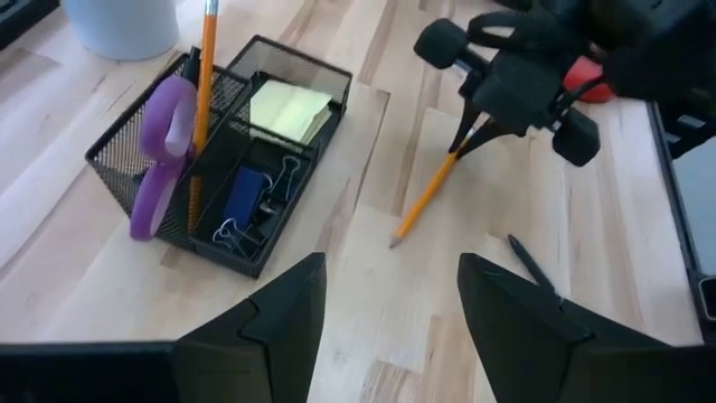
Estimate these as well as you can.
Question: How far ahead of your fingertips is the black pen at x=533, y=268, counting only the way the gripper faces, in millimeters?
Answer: 204 mm

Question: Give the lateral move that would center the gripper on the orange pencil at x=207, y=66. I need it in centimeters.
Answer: 11.3 cm to the left

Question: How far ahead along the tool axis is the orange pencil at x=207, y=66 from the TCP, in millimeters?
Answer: 160 mm

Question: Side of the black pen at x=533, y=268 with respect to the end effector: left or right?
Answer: Right

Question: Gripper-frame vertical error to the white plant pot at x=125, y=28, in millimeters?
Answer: 97 mm up

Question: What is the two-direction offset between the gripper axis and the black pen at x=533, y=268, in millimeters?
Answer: 151 mm to the right, 116 mm down

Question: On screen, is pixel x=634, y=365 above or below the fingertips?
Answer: Below

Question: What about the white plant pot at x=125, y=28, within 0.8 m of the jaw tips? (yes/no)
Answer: Yes

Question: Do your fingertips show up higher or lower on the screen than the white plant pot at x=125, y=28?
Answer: Lower

